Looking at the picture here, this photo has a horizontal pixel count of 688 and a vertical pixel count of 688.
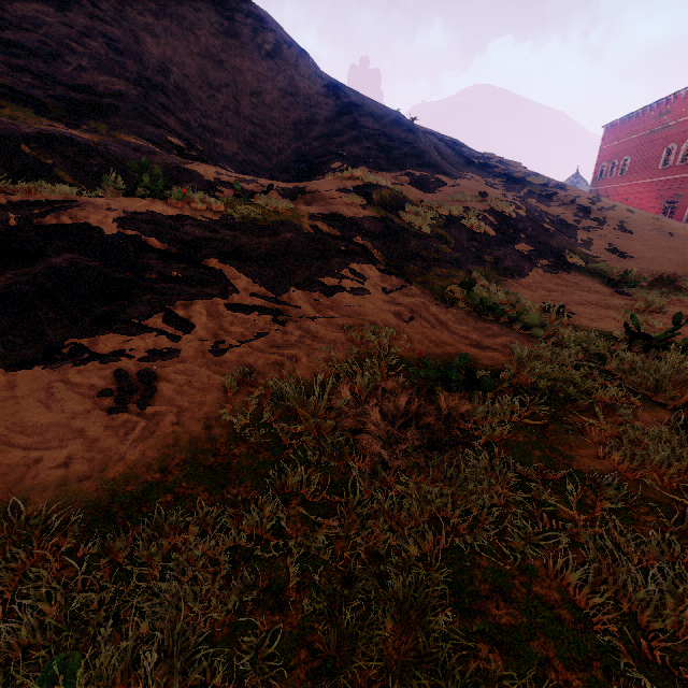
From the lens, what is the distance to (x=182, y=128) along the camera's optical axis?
950 cm

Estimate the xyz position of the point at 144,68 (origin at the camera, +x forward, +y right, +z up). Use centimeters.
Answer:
(970, -562, 778)

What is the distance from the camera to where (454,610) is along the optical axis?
1577 mm

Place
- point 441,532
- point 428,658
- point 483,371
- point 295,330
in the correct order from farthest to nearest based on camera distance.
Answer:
1. point 295,330
2. point 483,371
3. point 441,532
4. point 428,658

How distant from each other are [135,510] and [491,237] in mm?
10445

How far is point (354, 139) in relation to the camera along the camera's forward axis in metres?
14.1

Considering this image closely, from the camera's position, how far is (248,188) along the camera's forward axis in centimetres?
784

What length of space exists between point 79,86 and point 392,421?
10.5m

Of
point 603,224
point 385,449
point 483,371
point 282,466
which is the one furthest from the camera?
point 603,224

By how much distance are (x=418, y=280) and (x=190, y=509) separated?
5.49 metres

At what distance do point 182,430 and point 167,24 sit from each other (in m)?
14.6

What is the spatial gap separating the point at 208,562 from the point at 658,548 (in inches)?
93.0

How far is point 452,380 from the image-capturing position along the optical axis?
3395mm

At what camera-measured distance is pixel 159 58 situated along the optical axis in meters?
10.4

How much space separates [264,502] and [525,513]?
5.13ft

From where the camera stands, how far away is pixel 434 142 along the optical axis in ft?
56.4

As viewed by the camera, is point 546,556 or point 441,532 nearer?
point 546,556

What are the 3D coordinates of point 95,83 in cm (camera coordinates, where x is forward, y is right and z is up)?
(822, -595, 623)

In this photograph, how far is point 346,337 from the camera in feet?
13.6

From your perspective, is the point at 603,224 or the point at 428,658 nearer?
the point at 428,658

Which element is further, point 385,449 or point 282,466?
point 385,449

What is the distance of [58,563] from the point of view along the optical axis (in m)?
1.66

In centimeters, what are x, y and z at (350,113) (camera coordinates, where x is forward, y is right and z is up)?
(1520, 31, 1019)
